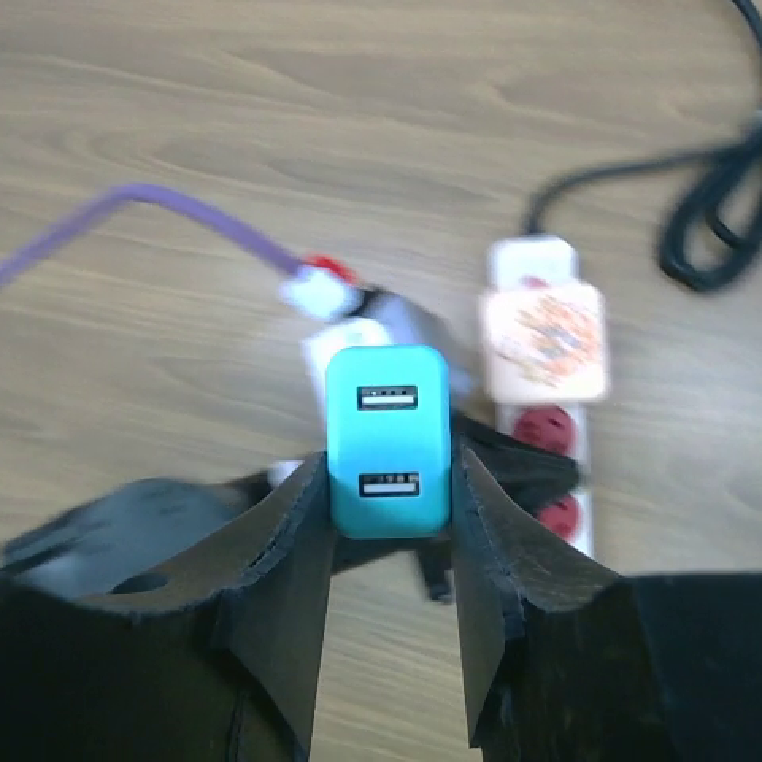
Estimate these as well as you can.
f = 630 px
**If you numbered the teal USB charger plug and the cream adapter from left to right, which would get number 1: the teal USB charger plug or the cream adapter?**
the teal USB charger plug

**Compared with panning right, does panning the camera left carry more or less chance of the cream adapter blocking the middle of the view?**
less

